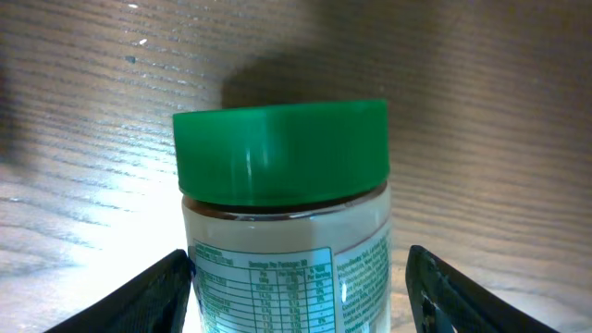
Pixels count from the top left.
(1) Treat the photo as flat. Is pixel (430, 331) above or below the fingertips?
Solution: Below.
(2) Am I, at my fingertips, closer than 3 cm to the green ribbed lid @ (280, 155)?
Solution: No.
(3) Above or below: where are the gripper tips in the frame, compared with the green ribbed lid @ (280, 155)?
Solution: Below.
